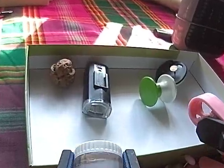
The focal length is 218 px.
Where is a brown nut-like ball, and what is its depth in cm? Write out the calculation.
Location: (63, 72)
Opposite edges: (57, 61), (70, 84)
Size in the image = sqrt((70 - 57)^2 + (84 - 61)^2) = 26 px
True size ≈ 2.8 cm
Depth = focal length * true size / size in the image = 218 * 2.8 / 26 = 23.5 cm
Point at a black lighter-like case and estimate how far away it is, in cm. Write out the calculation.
Location: (96, 90)
Opposite edges: (84, 89), (110, 92)
Size in the image = sqrt((110 - 84)^2 + (92 - 89)^2) = 26 px
True size ≈ 2.6 cm
Depth = focal length * true size / size in the image = 218 * 2.6 / 26 = 21.8 cm
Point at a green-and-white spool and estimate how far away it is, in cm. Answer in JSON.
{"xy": [156, 90], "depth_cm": 22.6}
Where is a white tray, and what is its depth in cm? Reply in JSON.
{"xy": [169, 139], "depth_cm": 21.7}
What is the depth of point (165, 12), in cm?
49.7
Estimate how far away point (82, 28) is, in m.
0.339
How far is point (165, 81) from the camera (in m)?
0.239
